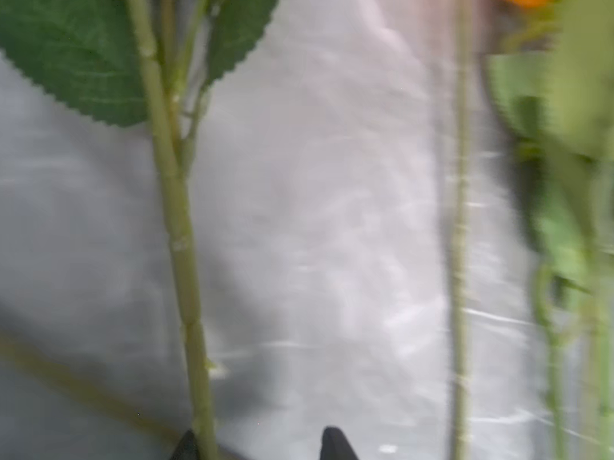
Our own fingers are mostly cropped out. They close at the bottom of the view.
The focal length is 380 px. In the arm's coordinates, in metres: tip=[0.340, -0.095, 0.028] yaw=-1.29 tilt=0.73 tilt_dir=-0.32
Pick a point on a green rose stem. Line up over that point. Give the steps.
Green rose stem: at (172, 182)
Where the gripper would land: (239, 433)
Offset right in the picture ≈ -0.021 m
Offset up in the picture ≈ 0.064 m
Picture right, in the arm's axes = (cos(yaw), sin(yaw)) = (cos(-1.29), sin(-1.29)) = (0.277, -0.961)
Picture up, in the arm's axes = (-sin(yaw), cos(yaw)) = (0.961, 0.277)
Move = offset right · picture right + offset up · picture up = -0.021 · (0.277, -0.961) + 0.064 · (0.961, 0.277) = (0.056, 0.038) m
Goal = tip + move = (0.340, -0.095) + (0.056, 0.038) = (0.396, -0.057) m
Length of the move = √(0.056² + 0.038²) = 0.068 m
Lined up before the move (within 0.02 m)? 0.068 ≥ 0.02, so no
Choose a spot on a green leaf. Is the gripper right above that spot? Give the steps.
Green leaf: at (55, 19)
Where the gripper would land: (239, 433)
Offset right in the picture ≈ -0.050 m
Offset up in the picture ≈ 0.097 m
Picture right, in the arm's axes = (cos(yaw), sin(yaw)) = (cos(-1.29), sin(-1.29)) = (0.277, -0.961)
Picture up, in the arm's axes = (-sin(yaw), cos(yaw)) = (0.961, 0.277)
Move = offset right · picture right + offset up · picture up = -0.050 · (0.277, -0.961) + 0.097 · (0.961, 0.277) = (0.079, 0.075) m
Goal = tip + move = (0.340, -0.095) + (0.079, 0.075) = (0.419, -0.020) m
Length of the move = √(0.079² + 0.075²) = 0.109 m
Lined up (within 0.02 m)? 0.109 ≥ 0.02, so no
